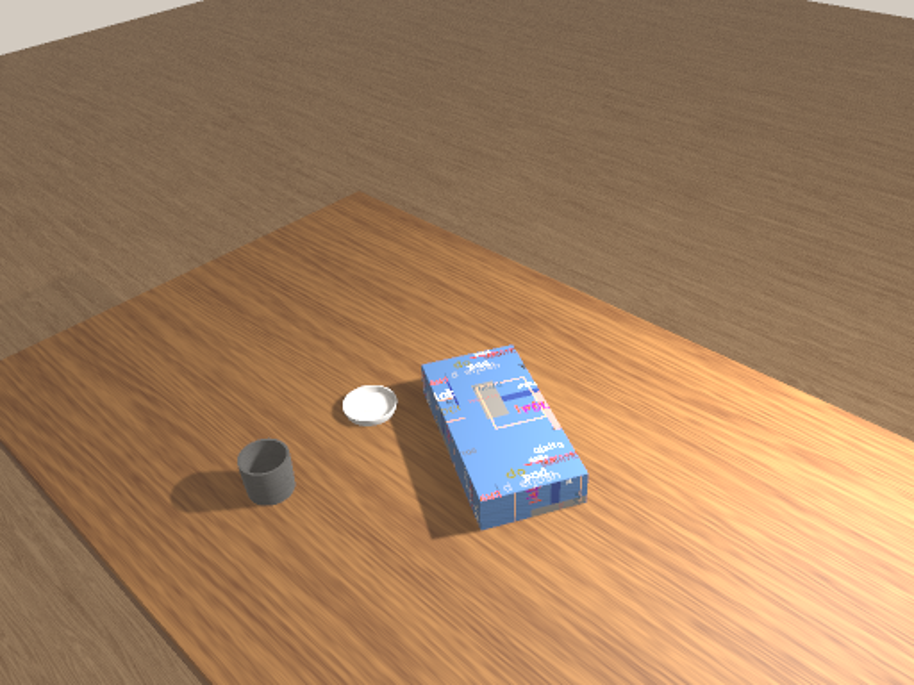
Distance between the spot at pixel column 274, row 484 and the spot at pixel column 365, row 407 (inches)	6
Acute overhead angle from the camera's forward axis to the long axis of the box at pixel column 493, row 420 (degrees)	15
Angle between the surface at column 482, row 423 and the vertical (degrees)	90
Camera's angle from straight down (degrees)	53
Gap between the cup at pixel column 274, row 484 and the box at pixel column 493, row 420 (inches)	6
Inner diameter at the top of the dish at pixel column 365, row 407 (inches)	2
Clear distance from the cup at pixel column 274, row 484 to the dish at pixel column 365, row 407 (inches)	4
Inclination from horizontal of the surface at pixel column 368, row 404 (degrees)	0
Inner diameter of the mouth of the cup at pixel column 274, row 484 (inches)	2
